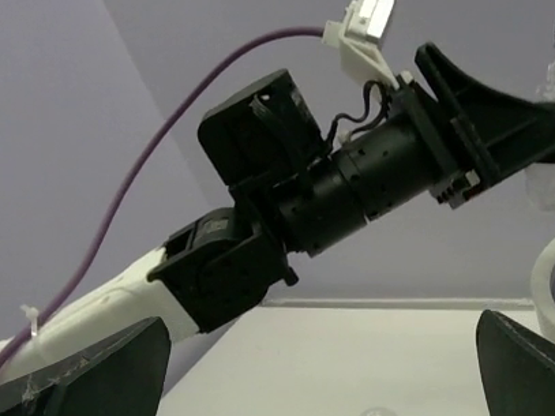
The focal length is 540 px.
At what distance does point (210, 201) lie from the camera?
1.176 m

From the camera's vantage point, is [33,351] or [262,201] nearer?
[262,201]

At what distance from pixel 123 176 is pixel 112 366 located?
962mm

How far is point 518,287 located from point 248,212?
663 mm

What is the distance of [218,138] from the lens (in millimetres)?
333

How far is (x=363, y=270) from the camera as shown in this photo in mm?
1027

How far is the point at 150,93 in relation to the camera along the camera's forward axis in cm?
110.8

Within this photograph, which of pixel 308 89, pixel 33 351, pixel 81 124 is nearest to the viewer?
pixel 33 351

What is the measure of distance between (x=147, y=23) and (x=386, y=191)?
0.819 metres

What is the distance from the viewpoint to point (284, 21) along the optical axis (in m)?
0.865

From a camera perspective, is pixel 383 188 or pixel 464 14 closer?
pixel 383 188

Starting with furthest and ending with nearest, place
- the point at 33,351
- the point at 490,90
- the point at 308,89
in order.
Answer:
1. the point at 308,89
2. the point at 33,351
3. the point at 490,90

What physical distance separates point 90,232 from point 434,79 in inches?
30.88

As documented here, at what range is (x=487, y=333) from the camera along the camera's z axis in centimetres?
13.0

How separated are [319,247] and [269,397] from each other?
0.594 metres

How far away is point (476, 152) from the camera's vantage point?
32.0 centimetres

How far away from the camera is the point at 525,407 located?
0.329 ft

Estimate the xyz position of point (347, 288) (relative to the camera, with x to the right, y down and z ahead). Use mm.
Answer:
(142, 164, 1080)

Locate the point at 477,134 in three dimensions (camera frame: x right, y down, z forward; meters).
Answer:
(0.123, -0.046, 0.325)

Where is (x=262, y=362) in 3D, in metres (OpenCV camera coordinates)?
(-0.027, 0.282, 0.976)

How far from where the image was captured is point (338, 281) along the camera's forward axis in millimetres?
1082

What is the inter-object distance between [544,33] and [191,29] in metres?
0.584
